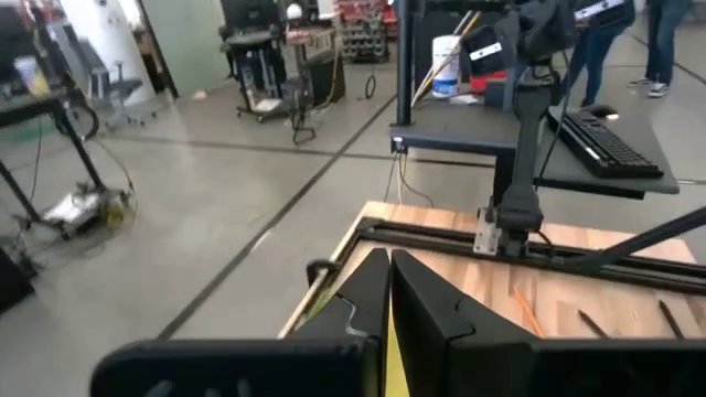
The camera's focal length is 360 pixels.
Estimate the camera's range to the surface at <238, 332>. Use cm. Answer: 176.4
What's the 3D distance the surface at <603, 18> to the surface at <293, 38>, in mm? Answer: 4371
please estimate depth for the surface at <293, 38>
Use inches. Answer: 168.9
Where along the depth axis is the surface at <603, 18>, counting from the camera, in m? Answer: 0.427
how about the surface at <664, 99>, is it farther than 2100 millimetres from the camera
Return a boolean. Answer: True
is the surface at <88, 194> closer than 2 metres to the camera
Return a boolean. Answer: False
